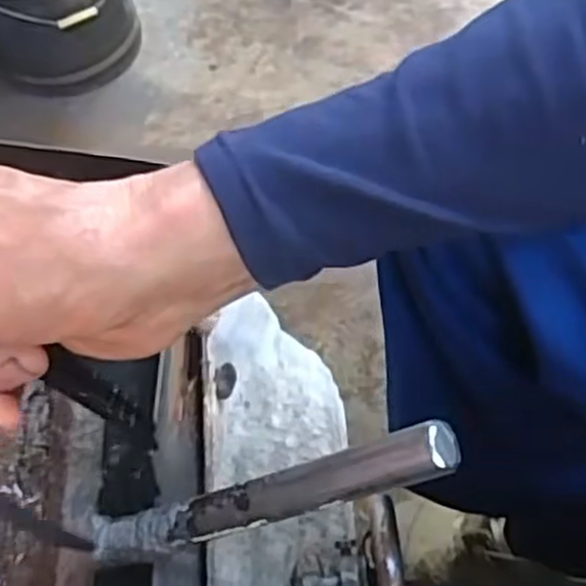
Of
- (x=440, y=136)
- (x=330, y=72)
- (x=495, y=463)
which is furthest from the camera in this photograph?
(x=330, y=72)

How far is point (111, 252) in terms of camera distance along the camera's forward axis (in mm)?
242

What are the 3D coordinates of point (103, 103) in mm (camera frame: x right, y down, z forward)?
(-409, -409, 1748)

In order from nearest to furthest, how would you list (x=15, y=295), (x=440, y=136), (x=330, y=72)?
(x=15, y=295)
(x=440, y=136)
(x=330, y=72)

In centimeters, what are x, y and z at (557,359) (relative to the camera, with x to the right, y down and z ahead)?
(11.9, 3.0, 34.2)

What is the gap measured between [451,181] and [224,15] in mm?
1709

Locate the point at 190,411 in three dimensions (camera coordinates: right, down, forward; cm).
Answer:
(-6.0, 7.0, 46.0)

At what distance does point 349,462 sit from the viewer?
0.288 meters

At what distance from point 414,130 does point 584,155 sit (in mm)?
62

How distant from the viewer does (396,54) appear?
1.712 metres

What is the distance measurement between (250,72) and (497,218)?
1.535 meters

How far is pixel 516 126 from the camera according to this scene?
266 mm

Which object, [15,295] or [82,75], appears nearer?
[15,295]

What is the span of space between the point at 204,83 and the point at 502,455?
137.0cm

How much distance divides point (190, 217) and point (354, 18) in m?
1.654

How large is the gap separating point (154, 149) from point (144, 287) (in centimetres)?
148.1

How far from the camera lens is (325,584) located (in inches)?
20.70

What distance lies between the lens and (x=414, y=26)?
1756mm

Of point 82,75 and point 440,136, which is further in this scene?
point 82,75

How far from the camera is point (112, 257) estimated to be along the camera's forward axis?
242mm

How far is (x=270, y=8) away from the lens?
72.06 inches

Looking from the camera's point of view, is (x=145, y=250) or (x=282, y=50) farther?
(x=282, y=50)

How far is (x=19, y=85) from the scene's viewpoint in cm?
176.4
